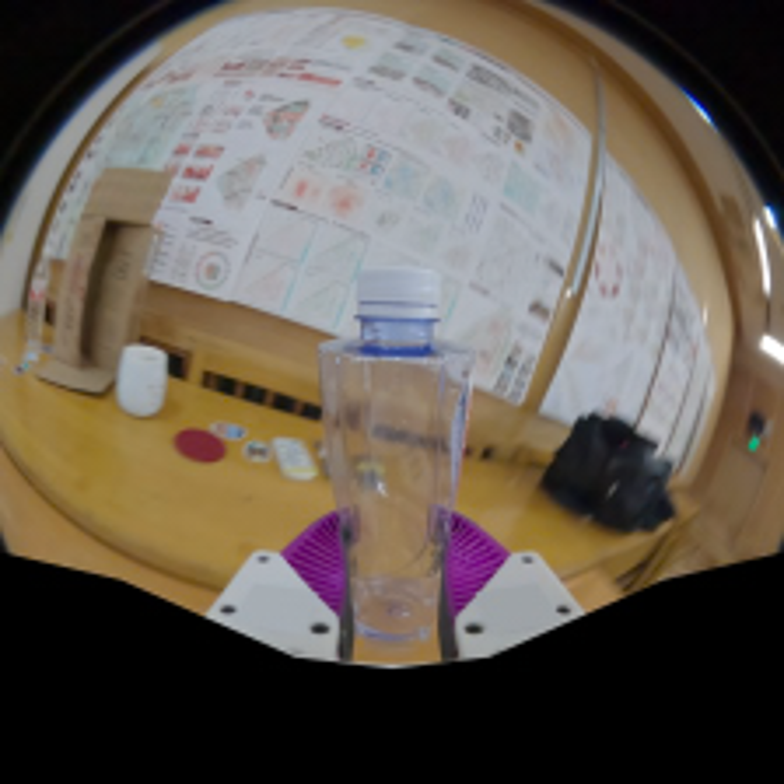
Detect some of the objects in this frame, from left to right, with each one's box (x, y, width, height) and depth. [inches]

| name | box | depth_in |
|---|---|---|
| white cup | [116, 343, 52, 73] | 13.5 |
| dark red coaster | [175, 427, 49, 35] | 15.4 |
| small round sticker | [210, 420, 38, 21] | 18.6 |
| small round sticker | [245, 441, 25, 21] | 17.8 |
| white remote control | [273, 438, 45, 42] | 19.0 |
| black bag | [542, 413, 134, 119] | 23.8 |
| paper poster | [542, 158, 134, 269] | 38.9 |

